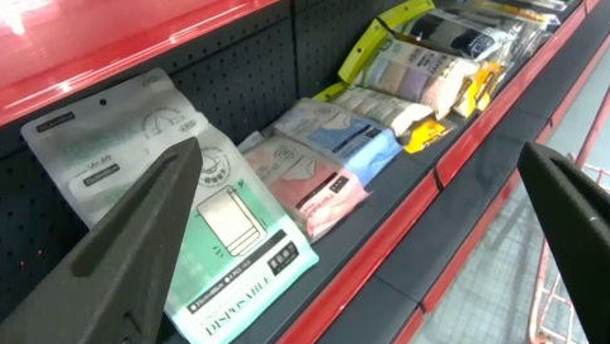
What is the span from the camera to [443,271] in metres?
0.96

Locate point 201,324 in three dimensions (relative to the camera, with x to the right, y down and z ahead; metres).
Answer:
(-0.109, 0.161, 0.446)

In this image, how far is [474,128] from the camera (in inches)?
28.93

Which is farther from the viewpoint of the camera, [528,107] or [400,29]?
[528,107]

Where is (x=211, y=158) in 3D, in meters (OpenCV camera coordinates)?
(-0.112, -0.016, 0.510)

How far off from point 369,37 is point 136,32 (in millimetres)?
724

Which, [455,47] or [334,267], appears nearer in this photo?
[334,267]

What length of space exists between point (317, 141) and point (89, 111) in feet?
1.02

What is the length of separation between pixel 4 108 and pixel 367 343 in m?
0.85

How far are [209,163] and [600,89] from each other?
1.82m

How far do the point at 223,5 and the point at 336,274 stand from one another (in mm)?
411

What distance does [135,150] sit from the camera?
51.2 cm

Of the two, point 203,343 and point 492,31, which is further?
point 492,31

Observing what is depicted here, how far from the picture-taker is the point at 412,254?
1.00 m

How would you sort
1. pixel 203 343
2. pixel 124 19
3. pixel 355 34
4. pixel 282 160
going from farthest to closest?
1. pixel 355 34
2. pixel 282 160
3. pixel 203 343
4. pixel 124 19

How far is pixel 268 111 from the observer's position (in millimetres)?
766

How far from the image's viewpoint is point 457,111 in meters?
0.74

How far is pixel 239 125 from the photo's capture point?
72.7 centimetres

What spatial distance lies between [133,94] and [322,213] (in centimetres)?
28.6

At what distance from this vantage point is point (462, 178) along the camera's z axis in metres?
1.16

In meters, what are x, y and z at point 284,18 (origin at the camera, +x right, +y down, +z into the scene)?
(-0.033, -0.257, 0.701)

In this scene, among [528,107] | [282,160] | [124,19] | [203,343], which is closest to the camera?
[124,19]

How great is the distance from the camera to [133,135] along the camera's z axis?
0.52 meters
